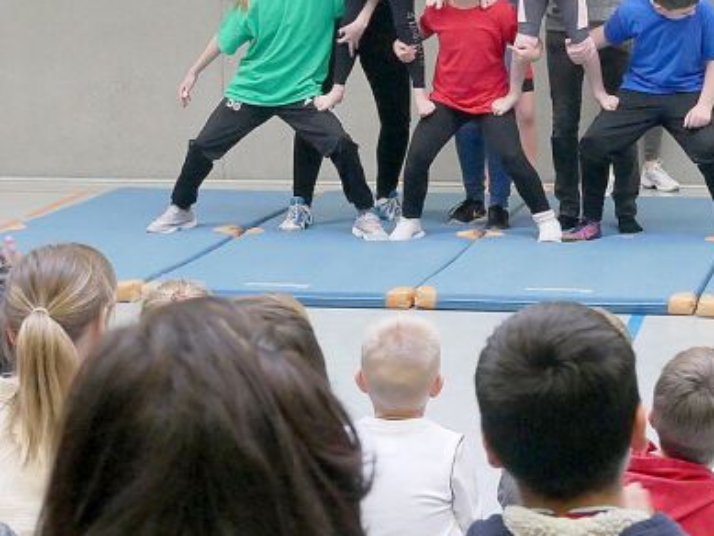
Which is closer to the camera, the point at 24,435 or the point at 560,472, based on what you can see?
the point at 560,472

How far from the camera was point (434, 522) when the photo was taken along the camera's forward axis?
379cm

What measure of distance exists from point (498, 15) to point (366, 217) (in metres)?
1.14

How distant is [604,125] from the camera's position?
947 centimetres

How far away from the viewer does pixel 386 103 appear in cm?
1028

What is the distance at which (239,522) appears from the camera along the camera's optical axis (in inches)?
75.2

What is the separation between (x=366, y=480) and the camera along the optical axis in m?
2.05

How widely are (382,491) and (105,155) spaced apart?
8.77 metres

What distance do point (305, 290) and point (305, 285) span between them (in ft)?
0.36

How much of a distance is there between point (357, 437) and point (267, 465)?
0.16m

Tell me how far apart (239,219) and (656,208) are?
2.14 metres

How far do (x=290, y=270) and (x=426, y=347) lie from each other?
15.8 feet

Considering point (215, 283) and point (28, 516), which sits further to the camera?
point (215, 283)

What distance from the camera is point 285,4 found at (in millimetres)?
9989

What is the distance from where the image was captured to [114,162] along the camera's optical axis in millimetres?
12375

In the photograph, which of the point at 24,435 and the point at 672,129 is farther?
the point at 672,129

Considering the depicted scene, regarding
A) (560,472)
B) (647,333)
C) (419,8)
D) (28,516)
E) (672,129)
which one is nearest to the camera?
(560,472)

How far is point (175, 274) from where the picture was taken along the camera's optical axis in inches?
346

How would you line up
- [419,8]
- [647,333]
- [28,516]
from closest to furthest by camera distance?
[28,516], [647,333], [419,8]

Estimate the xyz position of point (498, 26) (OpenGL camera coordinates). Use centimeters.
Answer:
(65, 112, -962)

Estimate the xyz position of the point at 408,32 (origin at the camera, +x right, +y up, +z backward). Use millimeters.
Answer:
(246, 1132, -9989)

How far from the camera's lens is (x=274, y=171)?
40.3ft

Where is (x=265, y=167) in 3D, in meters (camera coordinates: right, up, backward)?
(-0.54, 0.59, -12.30)
